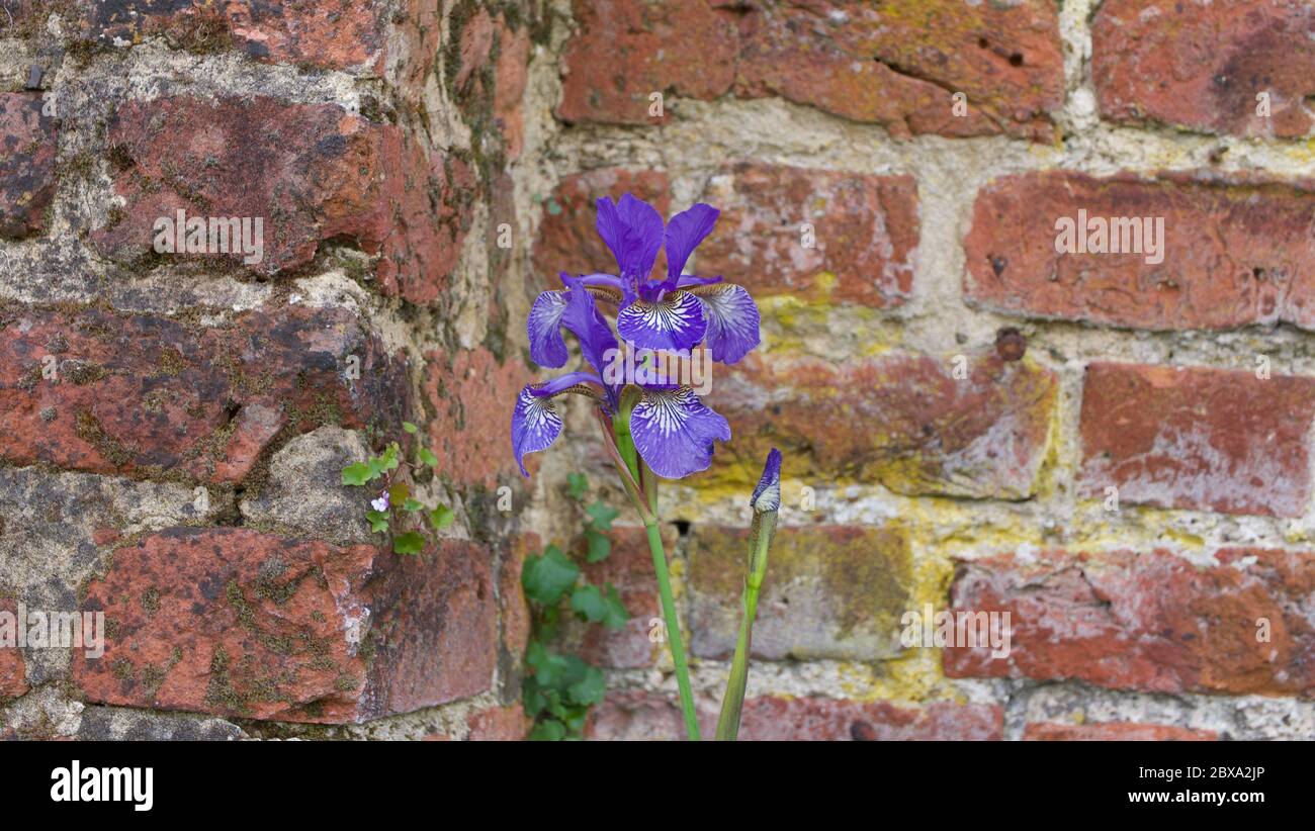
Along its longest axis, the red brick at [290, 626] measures twenty centimetres.
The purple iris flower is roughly ten centimetres across.
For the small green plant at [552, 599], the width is five centimetres.
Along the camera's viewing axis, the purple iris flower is eighty-five centimetres out.
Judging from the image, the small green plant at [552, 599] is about sixteen centimetres long.
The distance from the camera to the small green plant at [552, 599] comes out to one hundred nine centimetres.
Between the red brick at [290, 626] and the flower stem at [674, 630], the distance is nineteen centimetres.
